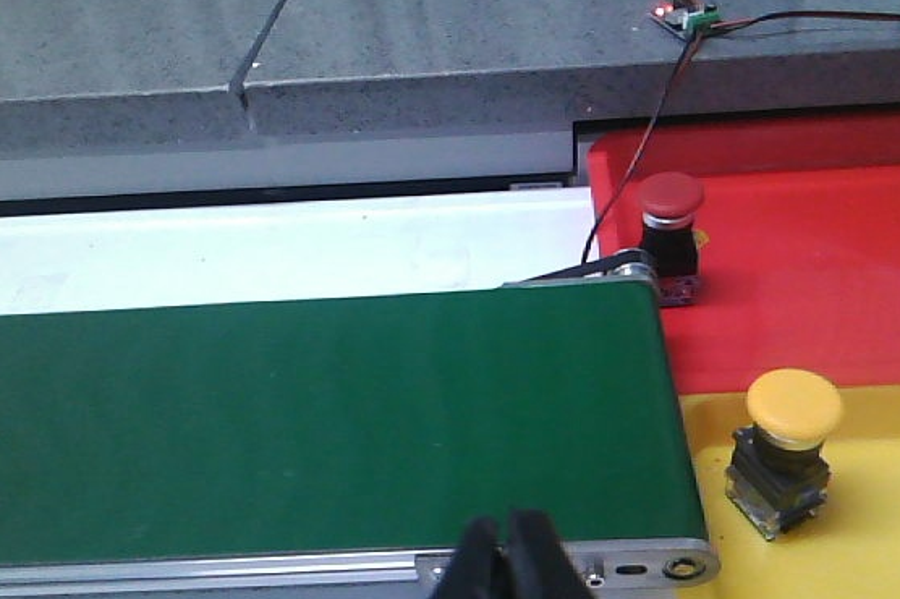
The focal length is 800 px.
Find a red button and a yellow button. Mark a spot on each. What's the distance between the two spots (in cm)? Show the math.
Red button: at (670, 196), depth ≈ 43.5 cm
Yellow button: at (792, 402), depth ≈ 32.7 cm
Gap in the image plane ≈ 10.9 cm
Depth gap = 43.5 − 32.7 = 10.8 cm
Distance = √(gap in the image plane² + depth gap²) = √(10.9² + 10.8²) = 15.3 cm
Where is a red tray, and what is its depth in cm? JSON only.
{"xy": [861, 258], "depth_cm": 50.1}
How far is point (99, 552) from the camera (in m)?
0.31
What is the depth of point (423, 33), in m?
0.56
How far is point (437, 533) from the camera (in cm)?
30.6
